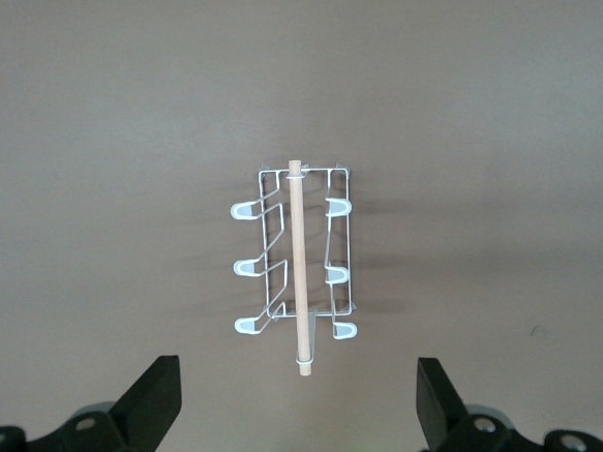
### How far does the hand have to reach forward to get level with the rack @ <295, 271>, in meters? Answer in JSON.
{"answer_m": 0.285}

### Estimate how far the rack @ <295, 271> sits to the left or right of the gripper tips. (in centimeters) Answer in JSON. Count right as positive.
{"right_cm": -2.2}

